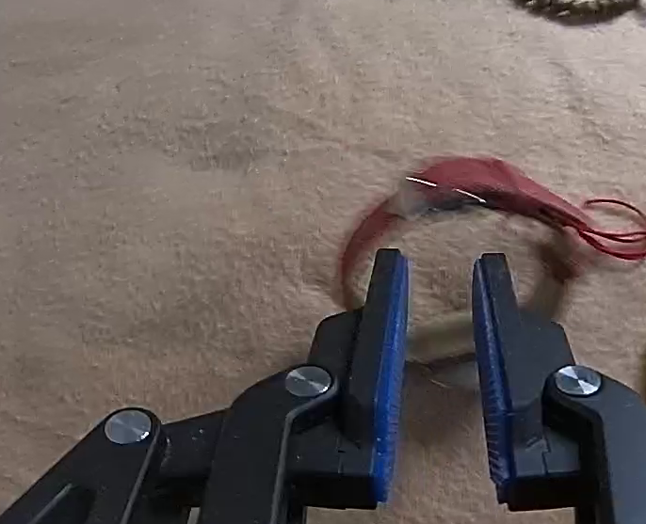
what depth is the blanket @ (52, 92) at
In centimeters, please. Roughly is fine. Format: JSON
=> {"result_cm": 19}
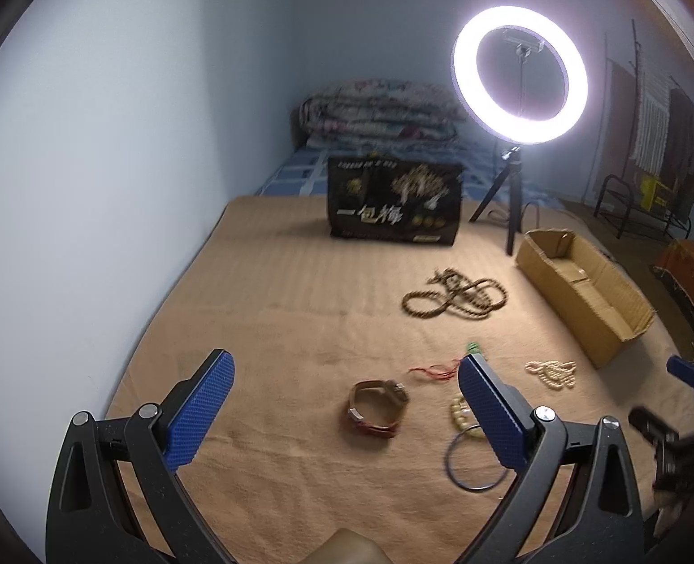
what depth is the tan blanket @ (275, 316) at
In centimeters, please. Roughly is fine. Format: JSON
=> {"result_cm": 35}
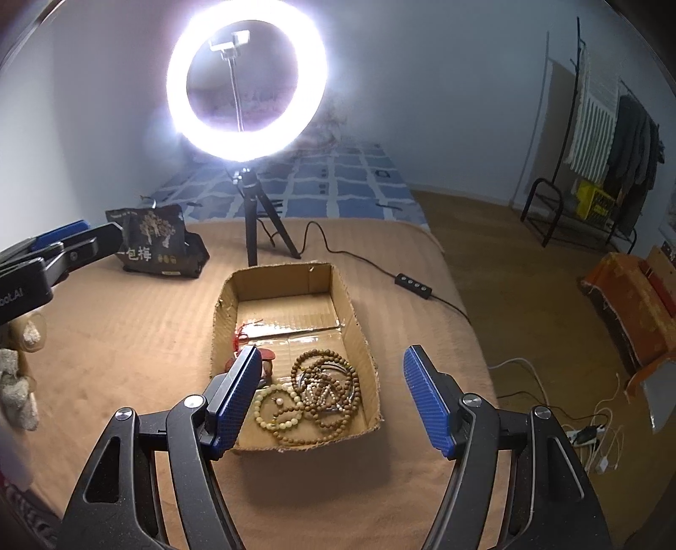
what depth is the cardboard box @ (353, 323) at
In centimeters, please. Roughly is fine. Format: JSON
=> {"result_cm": 33}
